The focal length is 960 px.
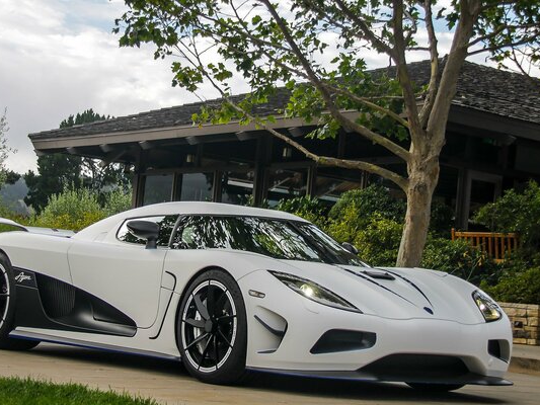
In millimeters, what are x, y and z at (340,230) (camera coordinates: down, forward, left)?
(471, 16147, -1198)

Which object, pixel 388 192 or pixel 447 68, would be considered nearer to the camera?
pixel 447 68

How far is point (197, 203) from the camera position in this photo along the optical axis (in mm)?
7220

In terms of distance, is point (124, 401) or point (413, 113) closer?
point (124, 401)

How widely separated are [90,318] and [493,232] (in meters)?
9.67

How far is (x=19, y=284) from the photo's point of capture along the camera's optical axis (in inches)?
301

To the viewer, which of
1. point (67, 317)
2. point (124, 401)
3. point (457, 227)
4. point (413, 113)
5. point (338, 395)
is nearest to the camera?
point (124, 401)

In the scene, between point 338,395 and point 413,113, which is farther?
point 413,113

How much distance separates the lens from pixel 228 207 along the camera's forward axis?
713 cm

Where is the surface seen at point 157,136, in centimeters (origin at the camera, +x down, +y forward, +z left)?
(-149, 2147, 253)

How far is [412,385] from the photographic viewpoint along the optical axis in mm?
7099

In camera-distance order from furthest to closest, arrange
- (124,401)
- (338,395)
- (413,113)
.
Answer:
(413,113), (338,395), (124,401)

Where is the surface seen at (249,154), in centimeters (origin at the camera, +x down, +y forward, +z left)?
(-112, 2229, 47)

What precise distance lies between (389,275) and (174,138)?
15438mm

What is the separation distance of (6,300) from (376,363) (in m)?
3.33

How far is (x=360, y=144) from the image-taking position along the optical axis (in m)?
19.5

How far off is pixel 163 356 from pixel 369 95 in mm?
7556

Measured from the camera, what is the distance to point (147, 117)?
25.0 m

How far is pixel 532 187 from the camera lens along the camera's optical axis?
15309 millimetres

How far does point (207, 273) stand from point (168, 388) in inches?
35.3

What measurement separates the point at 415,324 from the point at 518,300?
24.9ft

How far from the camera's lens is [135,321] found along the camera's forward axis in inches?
267

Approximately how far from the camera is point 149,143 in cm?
2274
